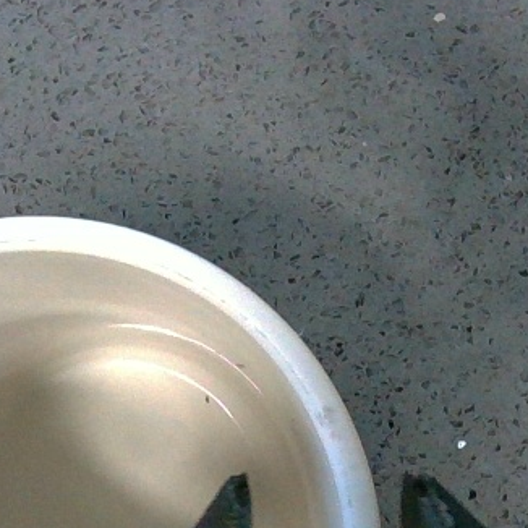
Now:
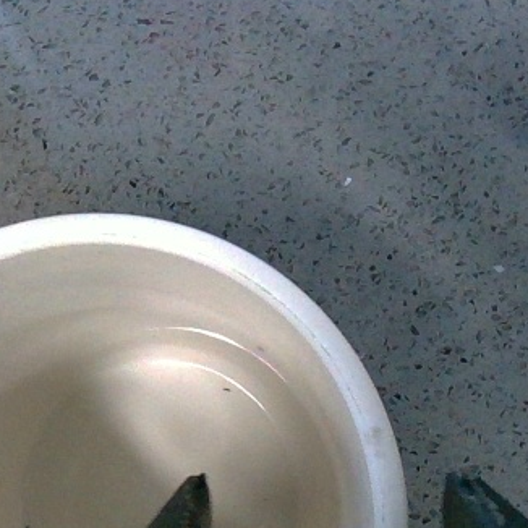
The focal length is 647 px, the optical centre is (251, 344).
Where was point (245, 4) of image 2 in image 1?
out of view
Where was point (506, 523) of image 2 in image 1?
on the gripper
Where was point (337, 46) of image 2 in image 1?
out of view
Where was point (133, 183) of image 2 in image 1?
out of view
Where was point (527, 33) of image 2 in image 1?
out of view
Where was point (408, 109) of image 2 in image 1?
out of view
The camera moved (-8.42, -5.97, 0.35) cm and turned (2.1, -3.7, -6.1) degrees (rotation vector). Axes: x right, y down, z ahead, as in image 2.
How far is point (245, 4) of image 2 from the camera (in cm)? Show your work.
In image 1: out of view, so can't triangulate
Depth by eye ≈ 20.5 cm
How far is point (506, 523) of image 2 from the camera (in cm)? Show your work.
In image 1: it moves with the camera, so can't triangulate
Depth by eye ≈ 8.4 cm
